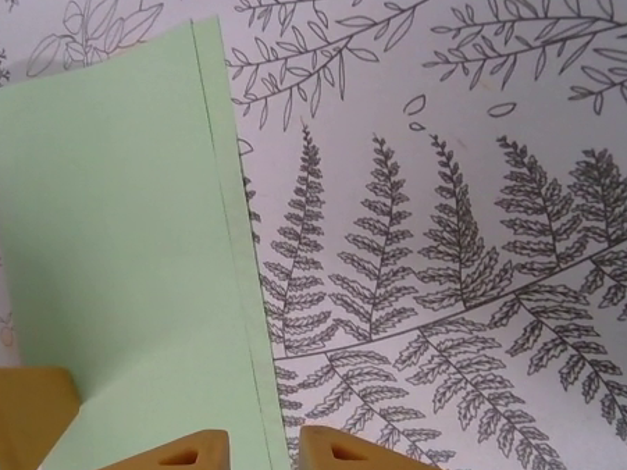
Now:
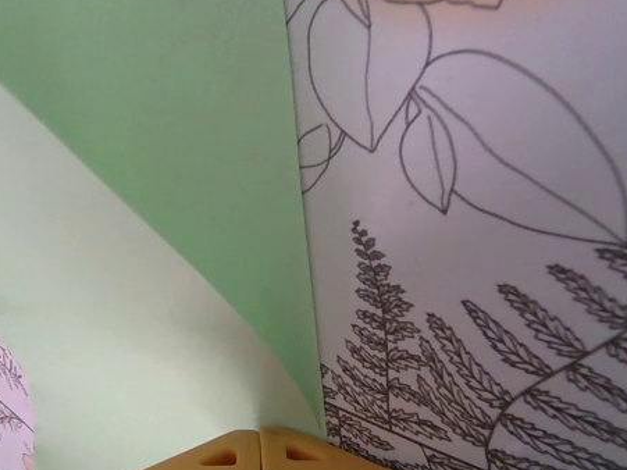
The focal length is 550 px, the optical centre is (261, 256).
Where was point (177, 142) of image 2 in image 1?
[76, 258]
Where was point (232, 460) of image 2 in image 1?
on the gripper
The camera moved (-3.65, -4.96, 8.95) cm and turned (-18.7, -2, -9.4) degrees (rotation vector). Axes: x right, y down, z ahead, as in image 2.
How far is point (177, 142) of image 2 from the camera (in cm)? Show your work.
Match in image 1: (76, 258)
Lens distortion: small
Without the rotation = (76, 258) rotated by (18.7, 2, 9.4) degrees = (104, 43)
Shift in y = 43 - 142 = -99 px
Pixels from centre = 43 - 256 = -213 px
Depth = (focal length × move down - pixels from centre × move ahead) / shift = (550 × (-4.96) - (-213) × 8.95) / (-99) = (-2728 - (-1906.35)) / (-99) = -821.65 / (-99) = 8.3 cm
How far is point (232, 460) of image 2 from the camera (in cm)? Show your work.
Match in image 1: it moves with the camera, so can't triangulate
Depth ≈ 8.2 cm
